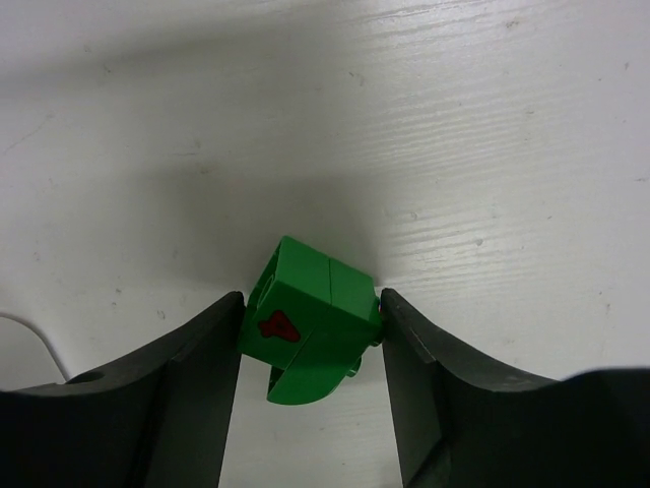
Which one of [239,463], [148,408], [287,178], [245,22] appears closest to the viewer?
[148,408]

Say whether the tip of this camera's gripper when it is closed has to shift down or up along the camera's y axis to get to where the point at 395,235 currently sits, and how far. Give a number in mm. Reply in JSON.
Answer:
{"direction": "up", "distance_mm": 24}

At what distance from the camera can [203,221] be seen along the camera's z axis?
0.146m

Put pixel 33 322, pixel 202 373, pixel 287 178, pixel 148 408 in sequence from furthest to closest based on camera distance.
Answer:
1. pixel 33 322
2. pixel 287 178
3. pixel 202 373
4. pixel 148 408

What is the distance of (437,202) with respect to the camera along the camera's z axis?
145 mm

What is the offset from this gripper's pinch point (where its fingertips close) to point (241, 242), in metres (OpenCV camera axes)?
(-0.027, -0.021, 0.001)

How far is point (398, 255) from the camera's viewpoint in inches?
6.08

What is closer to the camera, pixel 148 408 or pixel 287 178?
pixel 148 408

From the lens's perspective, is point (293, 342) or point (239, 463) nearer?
point (293, 342)

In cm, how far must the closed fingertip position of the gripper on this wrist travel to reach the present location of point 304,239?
2.2

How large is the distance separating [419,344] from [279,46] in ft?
0.312

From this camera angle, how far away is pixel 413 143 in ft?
0.444

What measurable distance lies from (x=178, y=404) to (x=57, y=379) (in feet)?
0.413

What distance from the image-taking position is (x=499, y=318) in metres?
0.169

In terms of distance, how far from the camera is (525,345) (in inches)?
6.93

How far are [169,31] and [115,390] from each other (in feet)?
0.343

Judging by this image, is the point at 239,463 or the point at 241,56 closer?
the point at 241,56

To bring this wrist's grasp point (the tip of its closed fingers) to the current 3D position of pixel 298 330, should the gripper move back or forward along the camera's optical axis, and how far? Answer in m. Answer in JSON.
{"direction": "back", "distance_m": 0.022}

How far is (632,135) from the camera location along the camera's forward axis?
5.35 inches

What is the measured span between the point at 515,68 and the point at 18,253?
7.36 inches

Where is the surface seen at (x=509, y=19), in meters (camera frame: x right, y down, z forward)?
(0.055, -0.068, 0.119)

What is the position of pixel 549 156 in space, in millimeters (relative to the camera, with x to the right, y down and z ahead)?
(78, -32, 139)

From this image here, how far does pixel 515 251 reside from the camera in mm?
155

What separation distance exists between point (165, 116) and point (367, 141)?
0.066 metres

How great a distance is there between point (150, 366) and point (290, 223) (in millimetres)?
78

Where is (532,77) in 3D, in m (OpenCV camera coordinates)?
(0.066, -0.054, 0.127)

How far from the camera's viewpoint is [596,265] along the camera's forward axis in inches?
6.26
